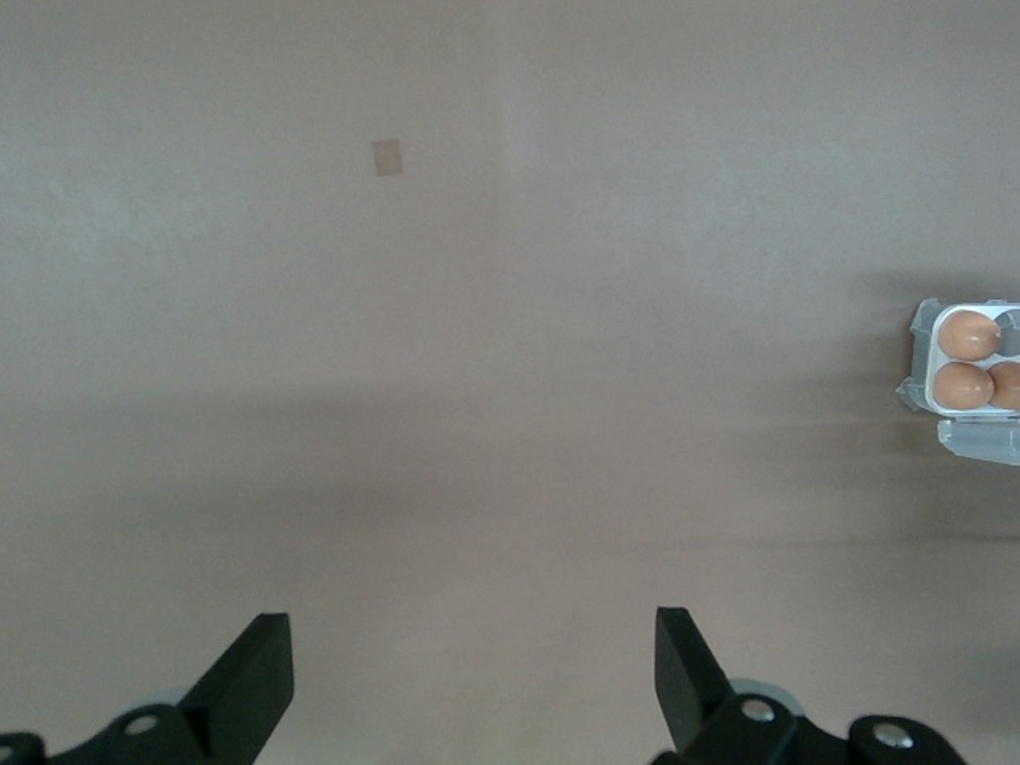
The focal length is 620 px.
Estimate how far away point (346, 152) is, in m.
0.538
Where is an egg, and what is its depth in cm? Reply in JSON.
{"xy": [968, 335], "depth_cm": 51.7}
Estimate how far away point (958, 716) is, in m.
0.633
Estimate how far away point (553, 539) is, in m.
0.599
